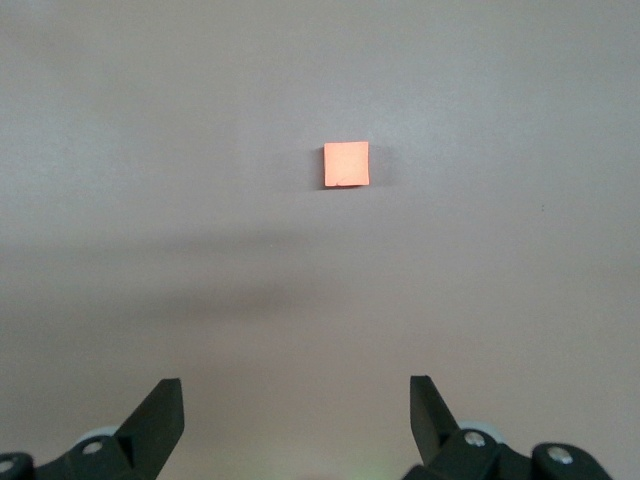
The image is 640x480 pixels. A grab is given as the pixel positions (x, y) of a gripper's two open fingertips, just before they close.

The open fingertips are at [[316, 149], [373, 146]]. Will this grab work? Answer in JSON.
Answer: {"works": true}

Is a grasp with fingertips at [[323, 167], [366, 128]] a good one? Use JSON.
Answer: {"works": false, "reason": "finger_hits_object"}

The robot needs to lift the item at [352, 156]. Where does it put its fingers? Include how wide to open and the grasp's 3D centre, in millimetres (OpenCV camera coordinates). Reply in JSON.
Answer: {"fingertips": [[318, 164], [372, 164]], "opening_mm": 80, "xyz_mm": [34, -113, 570]}

